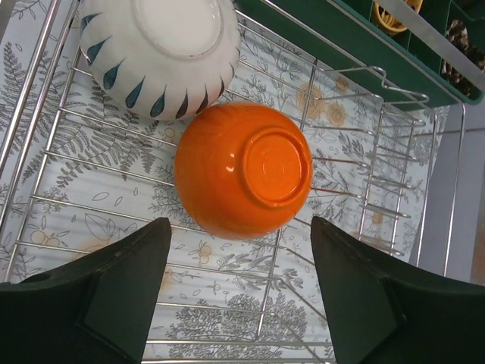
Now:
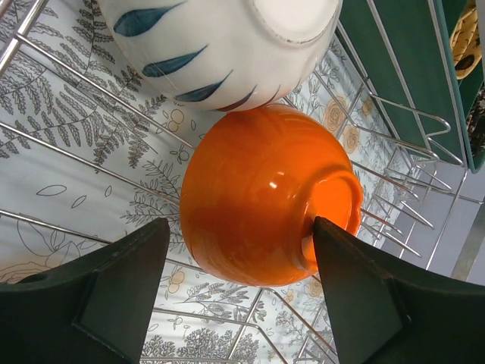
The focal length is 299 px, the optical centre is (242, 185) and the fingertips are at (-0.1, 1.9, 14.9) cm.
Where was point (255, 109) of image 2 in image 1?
[207, 107]
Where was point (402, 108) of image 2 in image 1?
[357, 70]
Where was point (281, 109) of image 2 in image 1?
[230, 103]
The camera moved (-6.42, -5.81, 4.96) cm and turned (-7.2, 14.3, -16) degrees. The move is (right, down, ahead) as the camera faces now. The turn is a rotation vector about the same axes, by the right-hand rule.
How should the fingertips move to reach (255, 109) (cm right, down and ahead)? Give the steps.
Match in image 1: (207, 107)
Lens distortion: small
With the camera's turn undone = (207, 107) rotated by (7.2, -14.3, 16) degrees = (156, 42)
Disparity in x = 156 - 255 = -99 px
Pixels from centre = 156 - 242 = -86 px
Depth = (focal length * move right - pixels from centre * move ahead) / disparity = (299 * (-6.42) - (-86) * 4.96) / (-99) = (-1919.58 - (-426.56)) / (-99) = -1493.02 / (-99) = 15.1 cm
Right of the camera = (x - centre x) * depth / focal length = (255 - 242) * 15.1 / 299 = 0.7 cm
Down from the camera = (y - centre y) * depth / focal length = (109 - 185) * 15.1 / 299 = -3.8 cm
From the fingertips = (right, down, depth) - fingertips = (0.7, -3.8, 15.1) - (-0.1, 1.9, 14.9) = (0.8, -5.7, 0.2) cm
Between the fingers? no
